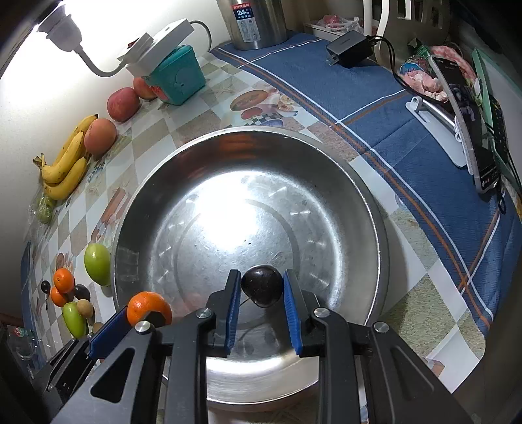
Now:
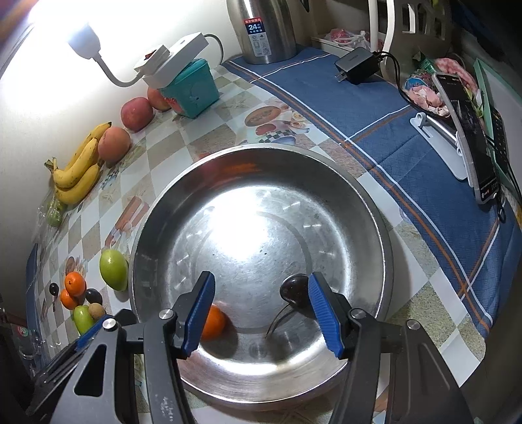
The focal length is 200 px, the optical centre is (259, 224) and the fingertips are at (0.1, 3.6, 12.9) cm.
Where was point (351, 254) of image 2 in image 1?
[343, 244]
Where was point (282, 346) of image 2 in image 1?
[269, 343]
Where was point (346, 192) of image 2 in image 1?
[336, 176]
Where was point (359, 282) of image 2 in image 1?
[351, 275]
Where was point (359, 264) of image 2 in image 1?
[351, 254]
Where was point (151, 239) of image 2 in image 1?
[133, 231]
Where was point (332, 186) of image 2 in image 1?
[321, 169]
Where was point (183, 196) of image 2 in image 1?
[166, 184]
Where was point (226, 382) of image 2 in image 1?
[211, 381]
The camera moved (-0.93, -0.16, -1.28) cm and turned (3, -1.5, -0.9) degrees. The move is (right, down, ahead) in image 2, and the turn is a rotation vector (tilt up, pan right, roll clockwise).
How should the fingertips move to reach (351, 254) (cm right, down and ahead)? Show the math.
In image 1: (343, 244)
Lens distortion: small
Without the rotation = (343, 244) rotated by (-3, 1.5, 0.9) degrees = (349, 256)
Parallax in x = 349 − 351 = -2 px, too small to triangulate
Depth ≈ 15.4 cm
Right of the camera ≈ 7.7 cm
Down from the camera ≈ 2.5 cm
From the fingertips = (right, down, depth) − fingertips = (7.7, 2.5, 15.4) − (0.1, 3.6, 12.9) = (7.6, -1.1, 2.5) cm
Between the fingers? no
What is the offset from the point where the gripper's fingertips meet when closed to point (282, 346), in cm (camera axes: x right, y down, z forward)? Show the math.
In image 1: (269, 343)
Lens distortion: too large to triangulate
Depth ≈ 14.4 cm
Right of the camera ≈ 1.9 cm
Down from the camera ≈ 10.2 cm
From the fingertips = (right, down, depth) − fingertips = (1.9, 10.2, 14.4) − (0.1, 3.6, 12.9) = (1.8, 6.6, 1.5) cm
Between the fingers? no
